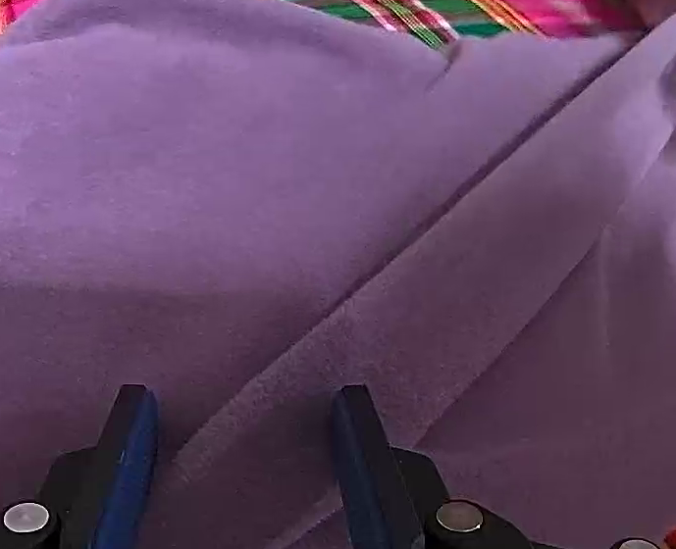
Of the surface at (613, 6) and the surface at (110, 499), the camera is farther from the surface at (613, 6).
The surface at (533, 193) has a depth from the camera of 17.2 centimetres.
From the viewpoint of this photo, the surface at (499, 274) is 15.7 centimetres away.
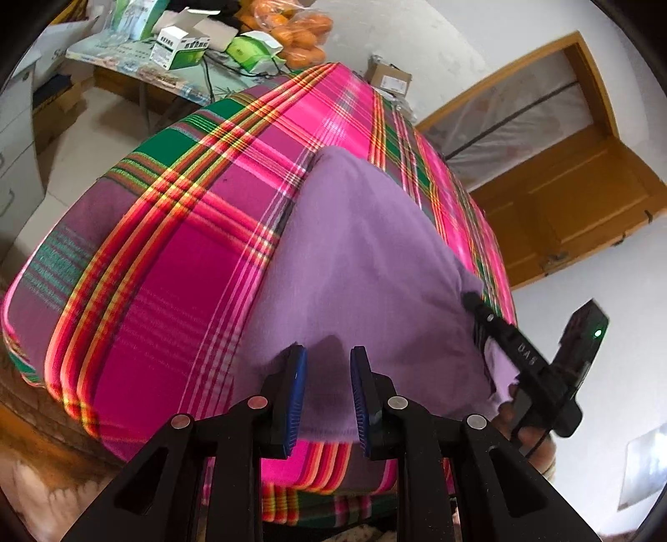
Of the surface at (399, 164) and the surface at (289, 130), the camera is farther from the surface at (399, 164).
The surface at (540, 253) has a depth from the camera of 108.2 centimetres.
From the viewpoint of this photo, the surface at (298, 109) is 23.7 centimetres away.
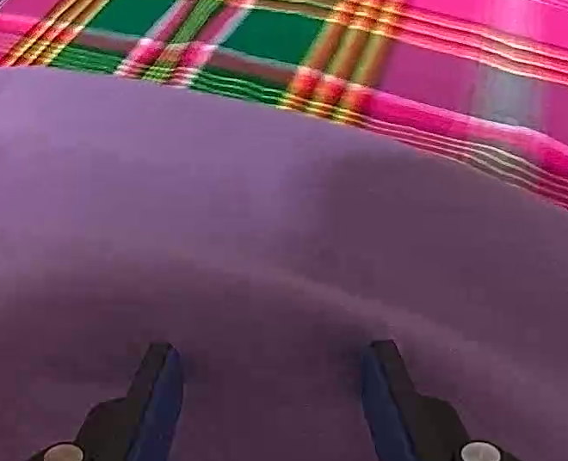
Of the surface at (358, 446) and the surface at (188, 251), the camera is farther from the surface at (188, 251).
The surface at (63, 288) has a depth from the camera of 13.7 centimetres.
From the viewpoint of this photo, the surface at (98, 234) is 14.7 centimetres away.
